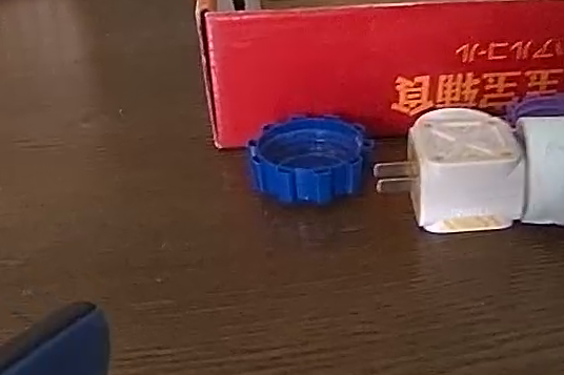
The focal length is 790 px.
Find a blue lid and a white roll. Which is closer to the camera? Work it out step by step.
Blue lid: pixel (309, 158), depth ≈ 34.4 cm
White roll: pixel (554, 168), depth ≈ 29.6 cm
Comparison: 29.6 < 34.4
Answer: white roll
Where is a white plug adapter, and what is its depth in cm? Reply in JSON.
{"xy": [464, 171], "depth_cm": 30.4}
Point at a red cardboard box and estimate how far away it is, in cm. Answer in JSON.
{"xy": [504, 66], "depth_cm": 37.7}
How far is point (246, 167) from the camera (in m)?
0.36
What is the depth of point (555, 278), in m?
0.29
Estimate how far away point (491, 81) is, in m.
0.38
